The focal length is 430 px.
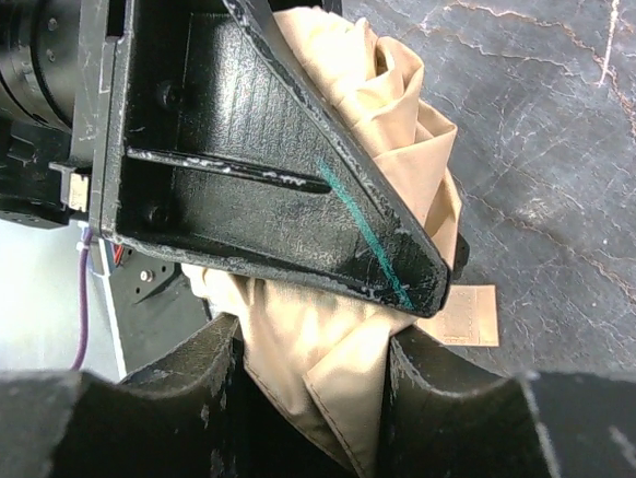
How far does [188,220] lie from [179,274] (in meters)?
0.268

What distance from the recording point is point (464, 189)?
0.235 metres

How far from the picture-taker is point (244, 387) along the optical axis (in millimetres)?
98

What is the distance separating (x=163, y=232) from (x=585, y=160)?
0.641 ft

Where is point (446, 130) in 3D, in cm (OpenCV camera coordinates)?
(3.5, -2.9, 11.6)

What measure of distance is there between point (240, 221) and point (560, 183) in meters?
0.173

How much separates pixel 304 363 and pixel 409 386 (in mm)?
41

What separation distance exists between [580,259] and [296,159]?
165 millimetres

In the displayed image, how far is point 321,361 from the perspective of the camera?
103 mm

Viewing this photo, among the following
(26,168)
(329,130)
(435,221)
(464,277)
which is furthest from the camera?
(26,168)

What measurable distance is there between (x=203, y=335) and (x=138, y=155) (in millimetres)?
45

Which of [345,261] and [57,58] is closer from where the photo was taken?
[345,261]

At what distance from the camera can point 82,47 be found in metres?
0.107

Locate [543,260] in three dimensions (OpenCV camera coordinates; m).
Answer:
(0.110, 0.011, 0.208)

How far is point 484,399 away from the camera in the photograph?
0.042 meters

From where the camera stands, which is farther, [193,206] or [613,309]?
[613,309]

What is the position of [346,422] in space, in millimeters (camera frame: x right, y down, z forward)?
(7, 43, 101)

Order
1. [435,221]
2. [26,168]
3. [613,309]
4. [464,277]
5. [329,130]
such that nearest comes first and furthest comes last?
1. [329,130]
2. [435,221]
3. [613,309]
4. [464,277]
5. [26,168]

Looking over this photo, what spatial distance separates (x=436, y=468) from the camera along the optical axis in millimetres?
61

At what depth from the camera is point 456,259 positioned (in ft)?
0.438

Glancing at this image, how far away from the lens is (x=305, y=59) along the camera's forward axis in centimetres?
10.3

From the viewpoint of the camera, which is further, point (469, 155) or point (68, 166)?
point (469, 155)

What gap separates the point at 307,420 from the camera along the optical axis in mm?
104
